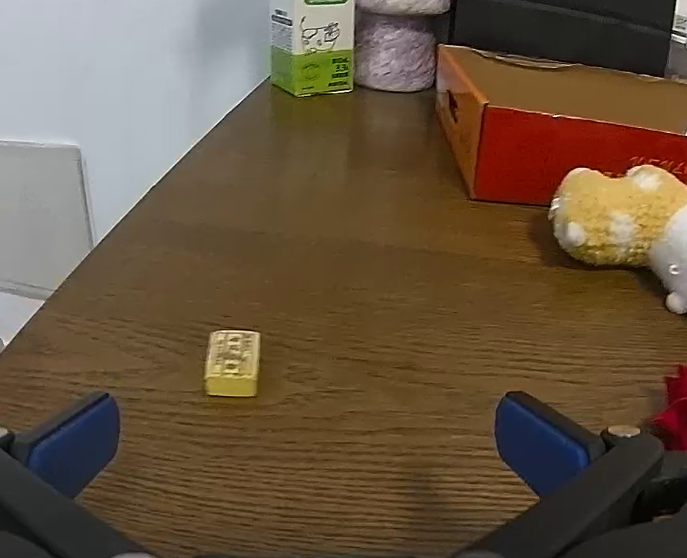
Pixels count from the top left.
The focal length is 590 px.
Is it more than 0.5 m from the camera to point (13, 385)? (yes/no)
no
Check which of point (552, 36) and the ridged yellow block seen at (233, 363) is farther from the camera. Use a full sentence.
In this photo, of point (552, 36) and the ridged yellow block seen at (233, 363), the more distant one is point (552, 36).
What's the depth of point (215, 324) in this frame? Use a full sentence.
Looking through the camera, point (215, 324) is about 28.3 cm away.
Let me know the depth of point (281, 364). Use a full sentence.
The camera sees point (281, 364) at a depth of 26.2 cm.
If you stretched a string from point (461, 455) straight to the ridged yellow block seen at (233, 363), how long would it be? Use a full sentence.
The vector from point (461, 455) to the ridged yellow block seen at (233, 363) has a length of 10.0 cm.
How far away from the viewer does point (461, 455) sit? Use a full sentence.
Seen from the camera, point (461, 455) lies at a depth of 22.3 cm.
